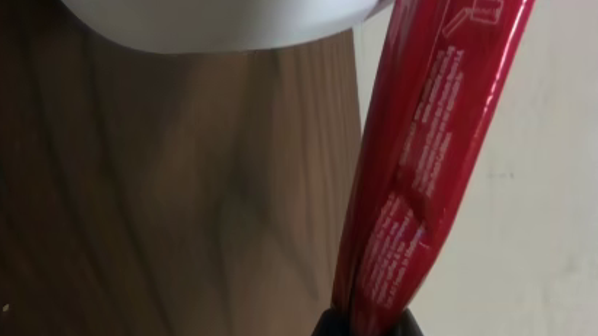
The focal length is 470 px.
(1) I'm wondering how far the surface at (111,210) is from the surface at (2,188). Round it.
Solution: approximately 3 cm
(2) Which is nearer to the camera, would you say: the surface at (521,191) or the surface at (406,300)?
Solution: the surface at (406,300)
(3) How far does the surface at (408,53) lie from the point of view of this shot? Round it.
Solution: approximately 7 cm
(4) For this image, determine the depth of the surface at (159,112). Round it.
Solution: approximately 13 cm
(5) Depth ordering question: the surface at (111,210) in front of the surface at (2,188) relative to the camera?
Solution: no
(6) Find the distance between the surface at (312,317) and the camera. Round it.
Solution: approximately 23 cm
